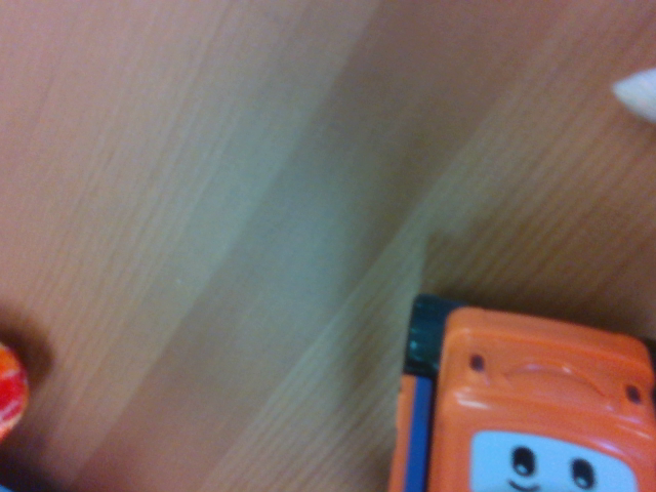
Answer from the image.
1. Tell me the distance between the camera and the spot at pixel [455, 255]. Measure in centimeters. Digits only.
15.3
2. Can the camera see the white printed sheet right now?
no
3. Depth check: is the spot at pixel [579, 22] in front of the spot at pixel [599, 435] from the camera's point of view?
no
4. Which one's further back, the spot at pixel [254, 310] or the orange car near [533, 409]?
spot at pixel [254, 310]
